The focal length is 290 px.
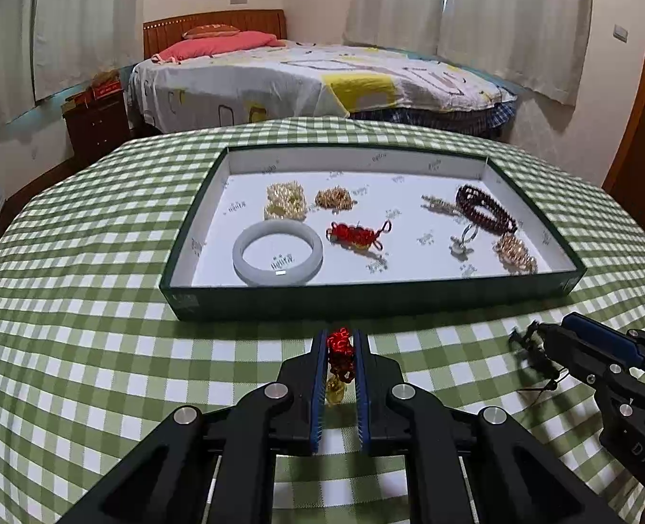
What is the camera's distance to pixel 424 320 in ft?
0.607

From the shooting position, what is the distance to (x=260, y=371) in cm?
15.8

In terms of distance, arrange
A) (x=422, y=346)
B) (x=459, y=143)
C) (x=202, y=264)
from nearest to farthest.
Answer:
(x=422, y=346) < (x=202, y=264) < (x=459, y=143)

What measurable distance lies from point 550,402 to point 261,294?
20.0 cm

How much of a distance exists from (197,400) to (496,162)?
496mm

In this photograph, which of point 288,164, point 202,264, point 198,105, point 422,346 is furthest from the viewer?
point 198,105

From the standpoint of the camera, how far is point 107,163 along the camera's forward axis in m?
0.368

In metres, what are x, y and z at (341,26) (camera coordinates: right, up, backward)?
(0.111, 1.868, -1.773)

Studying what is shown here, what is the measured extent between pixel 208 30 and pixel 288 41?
75.9 centimetres

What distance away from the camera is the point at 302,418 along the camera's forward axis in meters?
0.071

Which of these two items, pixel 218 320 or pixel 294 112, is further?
pixel 294 112

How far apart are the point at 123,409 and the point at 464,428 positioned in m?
0.176

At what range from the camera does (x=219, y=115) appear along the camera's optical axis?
801 mm

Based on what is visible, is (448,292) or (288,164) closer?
(448,292)

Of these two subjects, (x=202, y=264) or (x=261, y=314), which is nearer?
(x=261, y=314)

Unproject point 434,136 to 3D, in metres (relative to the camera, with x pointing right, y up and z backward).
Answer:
(0.218, 0.249, -0.514)

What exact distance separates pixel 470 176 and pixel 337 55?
103.1 cm

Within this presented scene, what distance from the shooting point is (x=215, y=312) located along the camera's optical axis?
0.564 feet

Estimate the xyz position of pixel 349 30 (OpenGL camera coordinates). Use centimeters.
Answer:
(16.9, 172.5, -167.8)

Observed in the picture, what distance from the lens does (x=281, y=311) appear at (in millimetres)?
175

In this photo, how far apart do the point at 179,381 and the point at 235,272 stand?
0.090 metres

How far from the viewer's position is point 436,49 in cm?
138.6

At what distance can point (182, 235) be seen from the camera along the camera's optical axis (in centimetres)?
19.2
